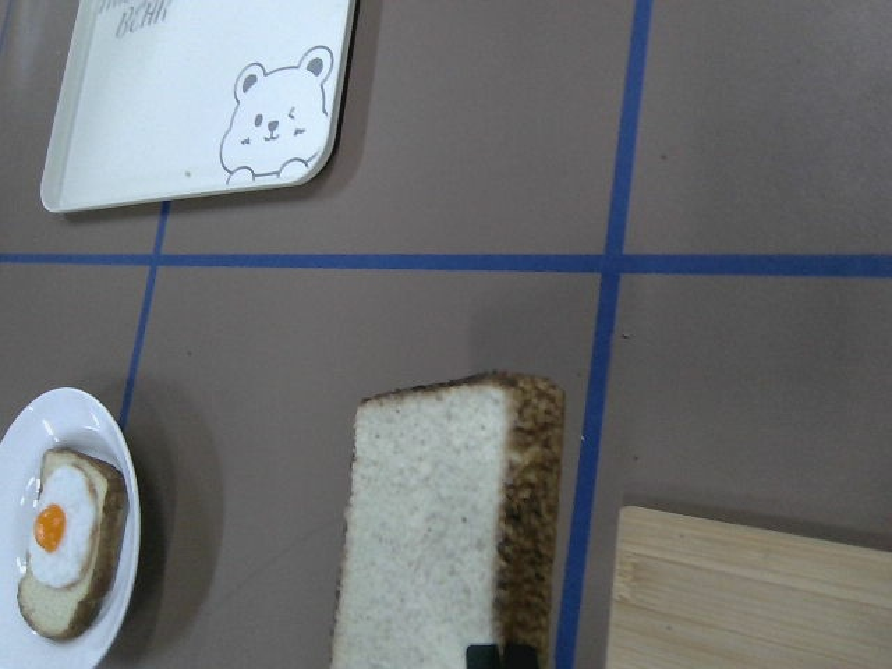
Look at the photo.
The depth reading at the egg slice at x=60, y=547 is 48.5 centimetres.
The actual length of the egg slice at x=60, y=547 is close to 9.0 centimetres.
